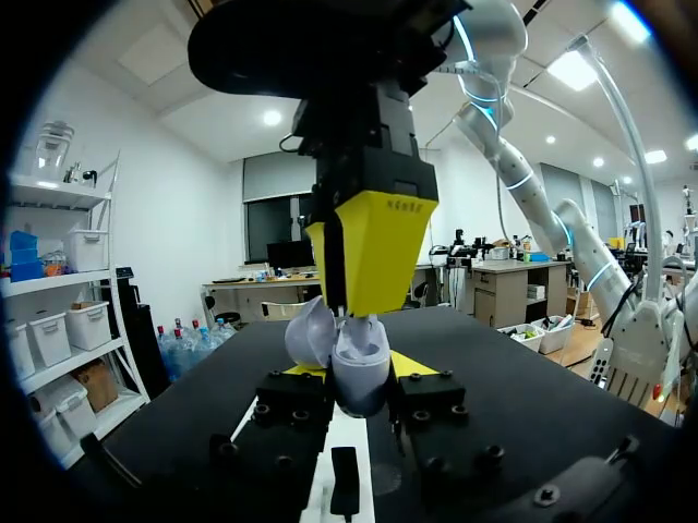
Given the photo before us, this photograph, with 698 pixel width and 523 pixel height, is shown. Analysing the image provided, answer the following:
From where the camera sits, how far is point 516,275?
1.555m

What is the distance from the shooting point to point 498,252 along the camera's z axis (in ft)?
7.301

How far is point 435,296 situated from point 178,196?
3.165 metres

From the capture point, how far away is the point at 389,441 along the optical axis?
0.638 ft

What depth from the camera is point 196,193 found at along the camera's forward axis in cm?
213.2

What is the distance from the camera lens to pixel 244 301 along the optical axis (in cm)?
272.8

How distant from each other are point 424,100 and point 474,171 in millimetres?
1392

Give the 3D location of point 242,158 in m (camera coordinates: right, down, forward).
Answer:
(-1.678, -1.547, 2.731)

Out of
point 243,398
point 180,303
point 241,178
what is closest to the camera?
point 243,398

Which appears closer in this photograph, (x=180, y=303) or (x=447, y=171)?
(x=180, y=303)

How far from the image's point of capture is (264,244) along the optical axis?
9.820ft

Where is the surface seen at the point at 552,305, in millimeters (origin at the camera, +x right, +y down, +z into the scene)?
(1773, 364, 1537)

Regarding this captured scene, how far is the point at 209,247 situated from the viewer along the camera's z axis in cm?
244.2

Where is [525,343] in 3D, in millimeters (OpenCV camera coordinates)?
(1137, 534, 1211)

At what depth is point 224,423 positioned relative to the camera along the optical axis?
209mm

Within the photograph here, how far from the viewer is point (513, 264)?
179.5 centimetres

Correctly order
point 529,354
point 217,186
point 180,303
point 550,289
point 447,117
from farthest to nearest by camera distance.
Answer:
point 217,186 → point 447,117 → point 180,303 → point 550,289 → point 529,354

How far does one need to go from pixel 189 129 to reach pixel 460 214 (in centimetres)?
349.5

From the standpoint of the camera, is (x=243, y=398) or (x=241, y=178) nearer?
(x=243, y=398)

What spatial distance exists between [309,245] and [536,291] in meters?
2.453

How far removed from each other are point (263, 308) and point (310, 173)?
2.104m

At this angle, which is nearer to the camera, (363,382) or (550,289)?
(363,382)

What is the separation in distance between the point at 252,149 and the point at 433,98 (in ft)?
7.641
